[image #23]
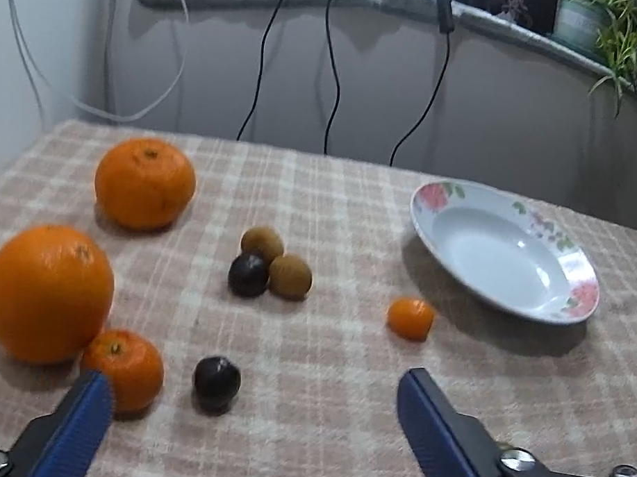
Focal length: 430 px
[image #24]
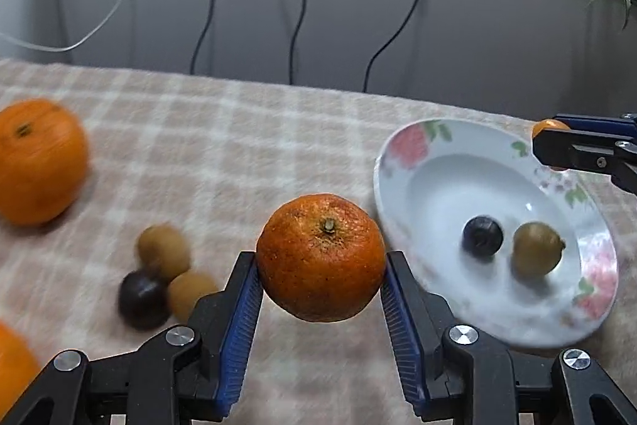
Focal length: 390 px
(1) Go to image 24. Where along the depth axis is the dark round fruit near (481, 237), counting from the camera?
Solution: 0.207m
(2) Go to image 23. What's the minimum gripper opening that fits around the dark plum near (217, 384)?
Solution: 0.022m
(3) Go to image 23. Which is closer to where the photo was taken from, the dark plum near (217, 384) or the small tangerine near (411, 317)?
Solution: the dark plum
